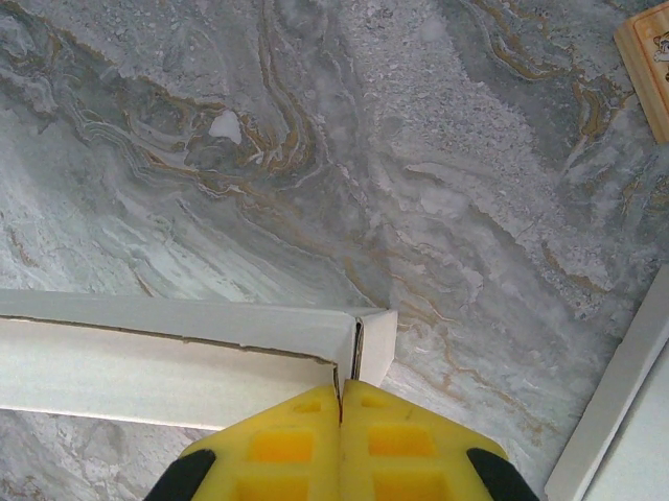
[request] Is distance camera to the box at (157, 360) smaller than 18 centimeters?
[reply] yes
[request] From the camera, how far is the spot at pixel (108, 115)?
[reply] ~25.8 centimeters
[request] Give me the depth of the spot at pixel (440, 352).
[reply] ~22.1 centimeters
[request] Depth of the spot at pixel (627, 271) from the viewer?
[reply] ~20.2 centimeters
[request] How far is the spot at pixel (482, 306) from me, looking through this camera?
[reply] ~21.6 centimeters
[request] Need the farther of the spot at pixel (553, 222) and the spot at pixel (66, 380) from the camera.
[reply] the spot at pixel (553, 222)
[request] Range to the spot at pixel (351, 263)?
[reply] ~23.0 centimeters
